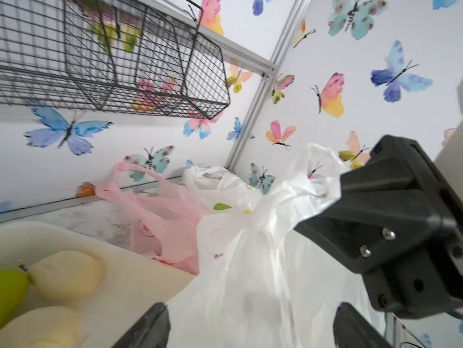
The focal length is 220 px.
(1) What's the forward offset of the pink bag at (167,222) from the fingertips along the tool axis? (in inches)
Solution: 9.3 in
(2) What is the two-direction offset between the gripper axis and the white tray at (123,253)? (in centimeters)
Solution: 21.6 cm to the left / 17.5 cm down
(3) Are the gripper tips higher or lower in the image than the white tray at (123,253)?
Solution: lower
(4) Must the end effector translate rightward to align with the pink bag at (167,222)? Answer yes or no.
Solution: no
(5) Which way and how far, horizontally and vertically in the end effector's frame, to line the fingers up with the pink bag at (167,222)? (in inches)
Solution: 5.3 in to the left / 4.9 in down
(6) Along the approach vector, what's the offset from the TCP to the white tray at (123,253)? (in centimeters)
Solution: 22.5 cm
